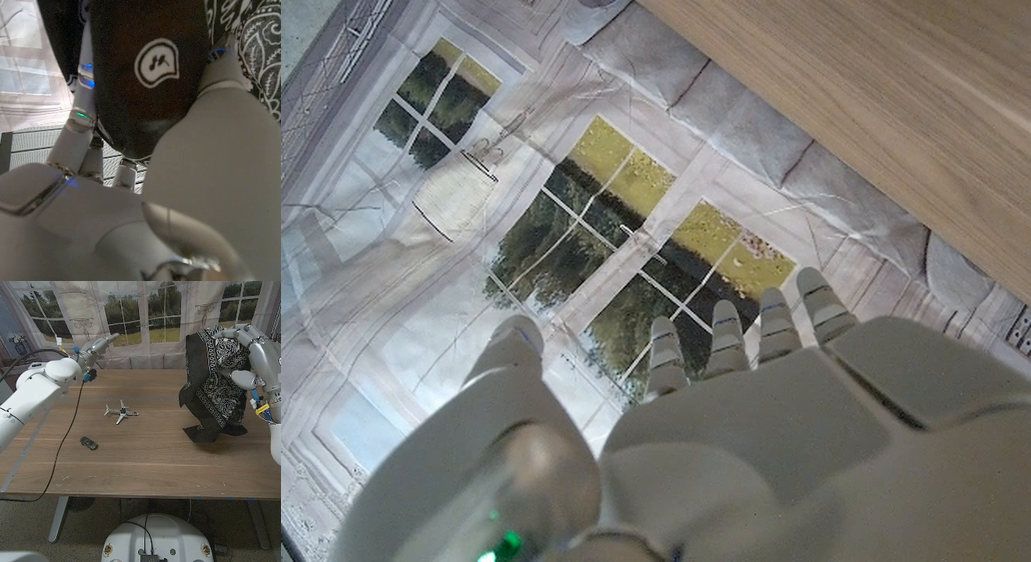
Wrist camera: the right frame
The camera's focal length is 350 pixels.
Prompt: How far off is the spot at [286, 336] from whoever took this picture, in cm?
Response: approximately 51.6 cm

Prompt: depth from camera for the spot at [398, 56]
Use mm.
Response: approximately 646 mm

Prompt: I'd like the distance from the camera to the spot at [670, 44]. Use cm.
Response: approximately 52.4 cm

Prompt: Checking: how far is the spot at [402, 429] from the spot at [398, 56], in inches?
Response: approximately 23.2 in

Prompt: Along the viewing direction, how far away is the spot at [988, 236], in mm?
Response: approximately 352 mm

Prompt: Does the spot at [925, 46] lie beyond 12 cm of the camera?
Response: yes

